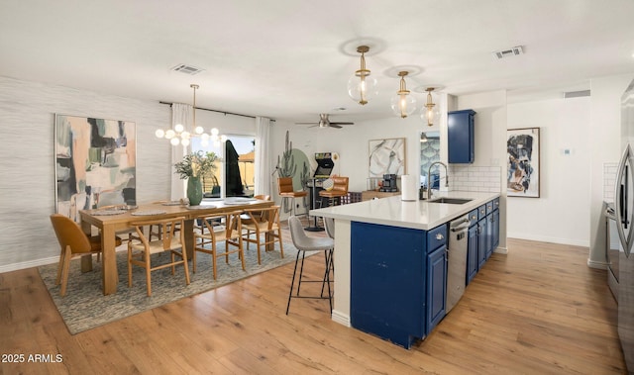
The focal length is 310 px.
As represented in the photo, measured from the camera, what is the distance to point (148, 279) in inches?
122

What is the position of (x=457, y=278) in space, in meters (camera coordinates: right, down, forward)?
(1.21, 0.79, 2.70)

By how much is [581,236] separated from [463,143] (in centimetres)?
249

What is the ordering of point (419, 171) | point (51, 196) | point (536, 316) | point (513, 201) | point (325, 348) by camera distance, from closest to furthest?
point (325, 348), point (536, 316), point (51, 196), point (513, 201), point (419, 171)

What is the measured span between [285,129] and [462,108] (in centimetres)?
407

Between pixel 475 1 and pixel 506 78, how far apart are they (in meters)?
2.21

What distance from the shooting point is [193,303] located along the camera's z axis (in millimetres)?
2955

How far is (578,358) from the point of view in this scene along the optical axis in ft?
6.75

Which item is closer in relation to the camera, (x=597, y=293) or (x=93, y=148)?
(x=597, y=293)

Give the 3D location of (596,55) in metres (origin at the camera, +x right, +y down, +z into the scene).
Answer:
(2.86, -1.35, 3.20)

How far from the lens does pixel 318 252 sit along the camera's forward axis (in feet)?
15.5

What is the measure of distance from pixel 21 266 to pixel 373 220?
467 cm

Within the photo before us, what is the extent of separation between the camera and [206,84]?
4.19 metres

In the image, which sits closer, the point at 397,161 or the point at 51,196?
the point at 51,196

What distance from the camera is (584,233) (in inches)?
192

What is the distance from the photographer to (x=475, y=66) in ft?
11.5

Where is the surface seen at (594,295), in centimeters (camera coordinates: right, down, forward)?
(271, 105, 305)

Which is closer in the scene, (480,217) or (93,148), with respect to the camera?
(480,217)

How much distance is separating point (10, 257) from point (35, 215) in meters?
0.58

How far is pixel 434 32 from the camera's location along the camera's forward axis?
8.64 ft

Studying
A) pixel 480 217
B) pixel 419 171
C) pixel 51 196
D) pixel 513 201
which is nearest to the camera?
pixel 480 217

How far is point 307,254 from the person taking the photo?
462 centimetres

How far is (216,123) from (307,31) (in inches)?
157
